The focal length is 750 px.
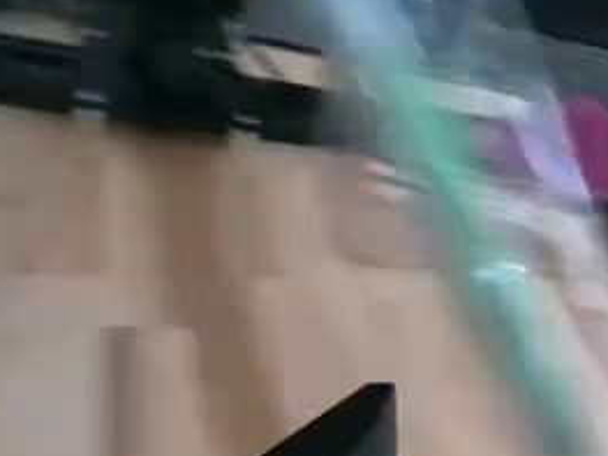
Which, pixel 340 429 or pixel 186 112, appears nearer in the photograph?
pixel 340 429

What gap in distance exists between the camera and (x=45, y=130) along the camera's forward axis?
22.29 inches

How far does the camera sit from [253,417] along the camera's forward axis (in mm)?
393

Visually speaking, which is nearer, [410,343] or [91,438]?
[91,438]

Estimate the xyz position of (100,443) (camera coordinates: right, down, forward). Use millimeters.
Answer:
(-89, 98, 365)

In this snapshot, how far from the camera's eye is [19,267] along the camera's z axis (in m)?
0.449

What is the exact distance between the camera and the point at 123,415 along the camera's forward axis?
0.380 metres

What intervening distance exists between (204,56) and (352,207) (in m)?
0.156

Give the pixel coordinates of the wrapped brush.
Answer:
(493, 278)

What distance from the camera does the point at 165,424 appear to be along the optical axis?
0.379 m

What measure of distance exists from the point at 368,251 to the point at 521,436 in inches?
6.87

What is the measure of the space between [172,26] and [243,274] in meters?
0.203

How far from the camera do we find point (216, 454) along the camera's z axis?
1.214ft

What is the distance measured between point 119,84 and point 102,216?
12.9 centimetres

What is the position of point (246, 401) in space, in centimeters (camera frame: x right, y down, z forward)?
(-2.8, 9.0, 40.1)

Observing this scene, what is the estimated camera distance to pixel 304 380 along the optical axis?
0.421 meters

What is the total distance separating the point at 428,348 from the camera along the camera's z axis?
463 mm

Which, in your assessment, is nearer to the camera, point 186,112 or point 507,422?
point 507,422
